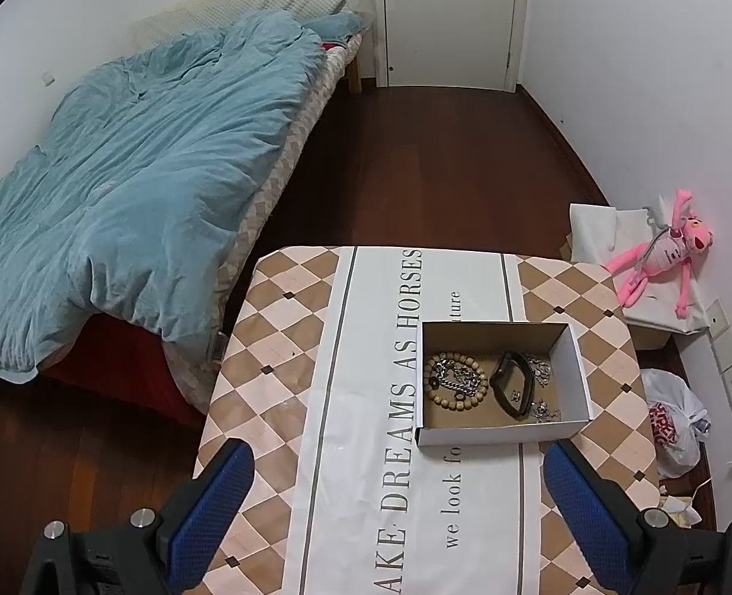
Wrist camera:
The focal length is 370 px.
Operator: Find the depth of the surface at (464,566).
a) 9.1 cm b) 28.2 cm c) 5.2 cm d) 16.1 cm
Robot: b)
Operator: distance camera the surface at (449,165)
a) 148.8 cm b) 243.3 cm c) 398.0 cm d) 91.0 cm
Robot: a)
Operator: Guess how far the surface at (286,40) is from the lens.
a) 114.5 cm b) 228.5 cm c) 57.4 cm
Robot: a)
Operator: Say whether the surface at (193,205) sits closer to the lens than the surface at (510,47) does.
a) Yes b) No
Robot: a)
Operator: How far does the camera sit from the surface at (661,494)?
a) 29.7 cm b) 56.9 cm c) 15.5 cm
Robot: b)
